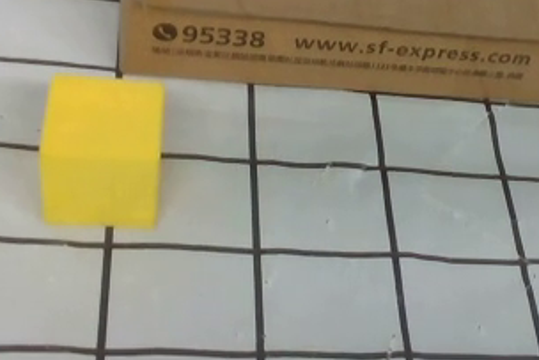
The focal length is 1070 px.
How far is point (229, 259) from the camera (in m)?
0.366
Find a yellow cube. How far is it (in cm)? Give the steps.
Location: (101, 132)
Opposite edges: (96, 224), (105, 79)
Size in pixels = √((105 - 96)² + (224 - 79)²) = 145 px
True size ≈ 4.8 cm
Distance from the camera = focal length × true size / size in pixels = 1070 × 4.8 / 145 = 35.4 cm
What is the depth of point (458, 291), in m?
0.381
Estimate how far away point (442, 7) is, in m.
0.397
